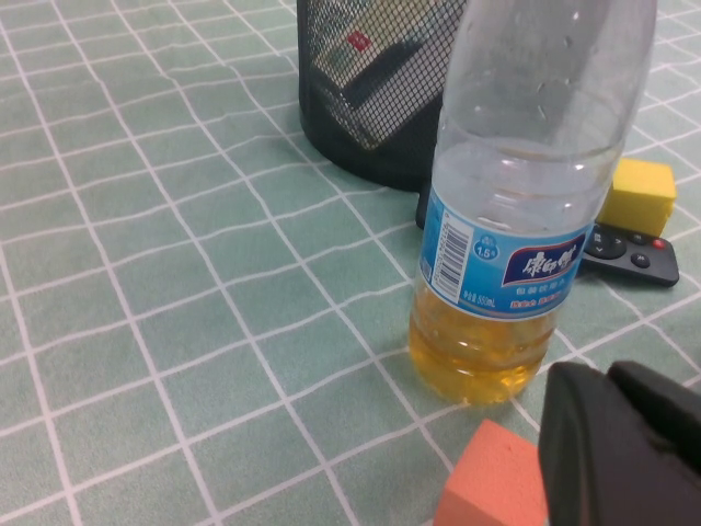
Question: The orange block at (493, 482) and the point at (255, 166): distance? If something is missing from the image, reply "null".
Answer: About 25.9 centimeters.

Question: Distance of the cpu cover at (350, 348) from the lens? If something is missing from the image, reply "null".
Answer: null

